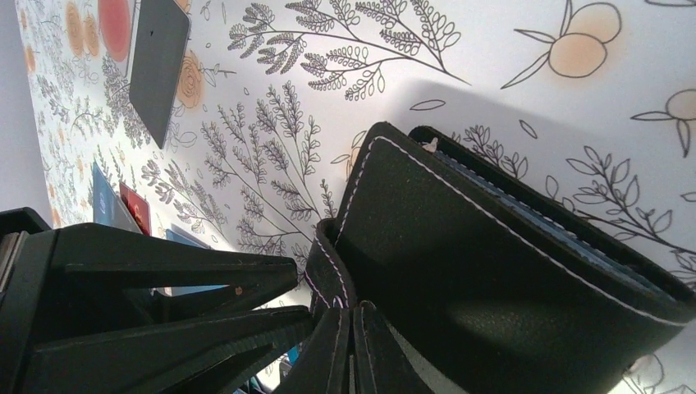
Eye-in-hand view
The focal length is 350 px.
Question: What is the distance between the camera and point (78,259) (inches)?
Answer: That's 4 in.

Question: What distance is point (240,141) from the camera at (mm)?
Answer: The camera is 164 mm from point (240,141).

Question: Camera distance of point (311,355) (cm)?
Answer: 7 cm from the camera.

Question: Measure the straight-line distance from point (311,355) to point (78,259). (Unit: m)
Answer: Just about 0.09 m.

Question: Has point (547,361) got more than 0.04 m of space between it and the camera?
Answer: yes

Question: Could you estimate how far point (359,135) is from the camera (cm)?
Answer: Approximately 12 cm.

